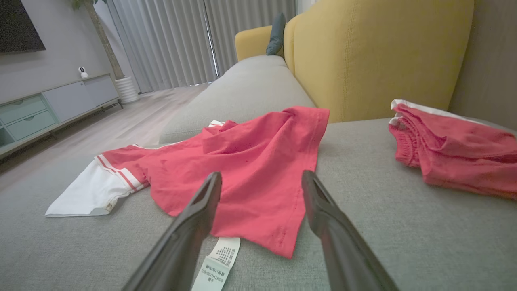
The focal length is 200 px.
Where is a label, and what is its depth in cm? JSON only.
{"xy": [219, 261], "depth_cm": 18.2}
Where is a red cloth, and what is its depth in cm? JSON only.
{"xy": [462, 150], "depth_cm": 19.3}
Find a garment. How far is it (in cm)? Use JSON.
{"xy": [268, 168], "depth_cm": 25.9}
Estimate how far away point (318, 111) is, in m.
0.300
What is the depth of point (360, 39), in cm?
44.2
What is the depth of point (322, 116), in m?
0.294
